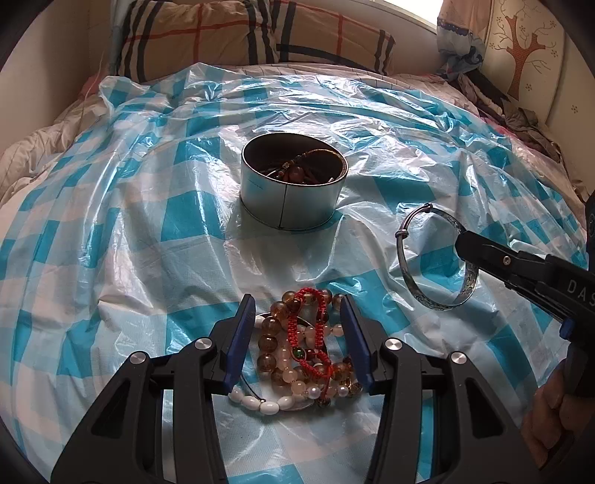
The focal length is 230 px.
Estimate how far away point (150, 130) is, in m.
0.321
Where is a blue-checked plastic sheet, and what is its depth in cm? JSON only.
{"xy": [111, 238], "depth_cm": 15.3}
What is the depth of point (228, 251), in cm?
17.1
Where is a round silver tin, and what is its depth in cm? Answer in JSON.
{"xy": [292, 188], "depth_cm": 17.0}
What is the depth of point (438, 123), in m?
0.468
